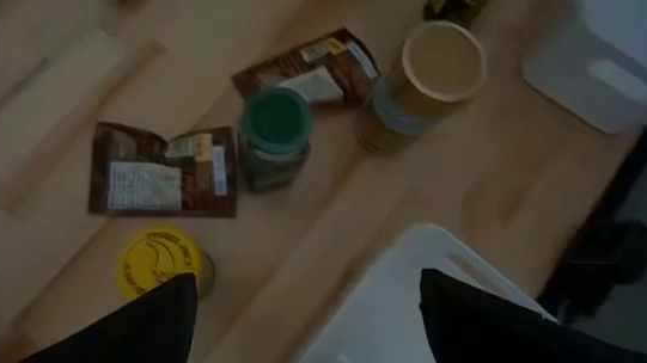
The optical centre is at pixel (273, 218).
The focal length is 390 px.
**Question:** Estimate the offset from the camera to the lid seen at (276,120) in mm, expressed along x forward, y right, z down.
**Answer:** 239, 2, -61

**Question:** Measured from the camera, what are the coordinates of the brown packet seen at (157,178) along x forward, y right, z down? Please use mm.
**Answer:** 321, -96, -33

